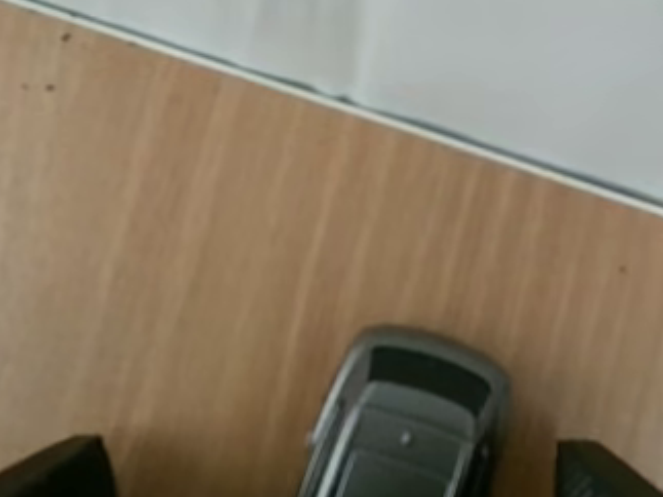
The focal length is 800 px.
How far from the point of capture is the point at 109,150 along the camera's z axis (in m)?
0.130

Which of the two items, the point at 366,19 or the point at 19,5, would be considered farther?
the point at 19,5

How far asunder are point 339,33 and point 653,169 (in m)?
0.053

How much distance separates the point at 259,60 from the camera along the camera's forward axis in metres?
0.128

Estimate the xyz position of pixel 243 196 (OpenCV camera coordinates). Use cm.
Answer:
(-1.4, -0.8, 12.9)

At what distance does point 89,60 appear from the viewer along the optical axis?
0.131 metres

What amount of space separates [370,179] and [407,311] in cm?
2.2

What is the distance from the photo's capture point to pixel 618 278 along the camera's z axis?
0.126 meters

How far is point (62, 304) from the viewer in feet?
0.422

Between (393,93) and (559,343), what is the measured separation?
0.048m

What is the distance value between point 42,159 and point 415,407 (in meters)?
0.071

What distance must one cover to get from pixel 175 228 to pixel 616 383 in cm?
7.5

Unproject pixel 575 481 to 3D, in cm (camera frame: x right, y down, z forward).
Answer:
(3.3, 3.2, 10.4)

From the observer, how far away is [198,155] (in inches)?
5.11

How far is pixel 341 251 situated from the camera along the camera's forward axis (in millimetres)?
128

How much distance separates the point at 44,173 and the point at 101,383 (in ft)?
0.112

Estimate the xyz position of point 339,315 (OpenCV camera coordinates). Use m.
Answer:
(0.002, 0.011, 0.127)

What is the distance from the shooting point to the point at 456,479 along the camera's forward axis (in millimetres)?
104

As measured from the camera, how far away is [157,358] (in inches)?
5.03
